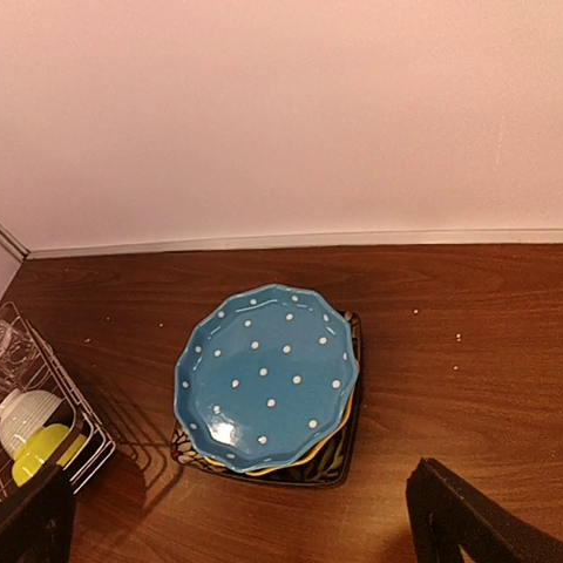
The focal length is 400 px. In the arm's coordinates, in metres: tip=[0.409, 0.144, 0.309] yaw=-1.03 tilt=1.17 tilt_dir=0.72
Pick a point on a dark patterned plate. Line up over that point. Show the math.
Dark patterned plate: at (336, 463)
Spot straight below the gripper: (367, 536)
Offset right in the image ≈ -0.019 m
Offset up in the image ≈ 0.072 m
Image right, in the arm's axes = (cos(yaw), sin(yaw)) = (cos(-1.03), sin(-1.03)) = (0.515, -0.857)
Image up, in the arm's axes = (-sin(yaw), cos(yaw)) = (0.857, 0.515)
Move = offset right * image right + offset up * image up = -0.019 * (0.515, -0.857) + 0.072 * (0.857, 0.515) = (0.052, 0.053) m
Goal = tip + move = (0.409, 0.144) + (0.052, 0.053) = (0.461, 0.197) m
Length of the move = sqrt(0.052^2 + 0.053^2) = 0.074 m
Lined up before moving (within 0.02 m)? 0.074 >= 0.02, so no
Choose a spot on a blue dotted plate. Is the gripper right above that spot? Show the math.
Blue dotted plate: at (265, 375)
Spot straight below the gripper: (367, 536)
Offset right in the image ≈ -0.075 m
Offset up in the image ≈ 0.167 m
Image right, in the arm's axes = (cos(yaw), sin(yaw)) = (cos(-1.03), sin(-1.03)) = (0.515, -0.857)
Image up, in the arm's axes = (-sin(yaw), cos(yaw)) = (0.857, 0.515)
Move = offset right * image right + offset up * image up = -0.075 * (0.515, -0.857) + 0.167 * (0.857, 0.515) = (0.104, 0.150) m
Goal = tip + move = (0.409, 0.144) + (0.104, 0.150) = (0.513, 0.294) m
Length of the move = sqrt(0.104^2 + 0.150^2) = 0.183 m
Lined up (within 0.02 m)? 0.183 >= 0.02, so no
